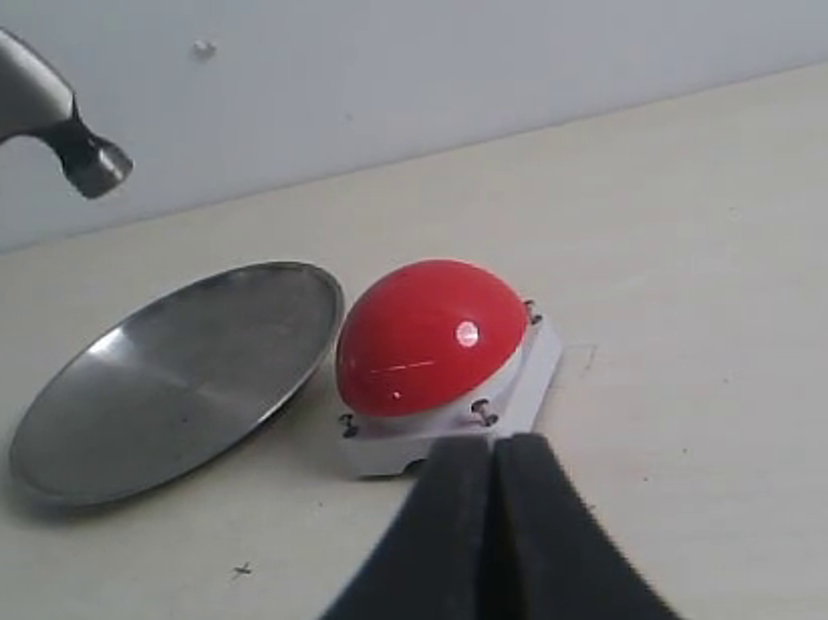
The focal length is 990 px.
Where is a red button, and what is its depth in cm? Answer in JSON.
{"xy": [440, 323], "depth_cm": 42.7}
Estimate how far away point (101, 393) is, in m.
0.628
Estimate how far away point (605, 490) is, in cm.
39.6
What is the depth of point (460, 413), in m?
0.415
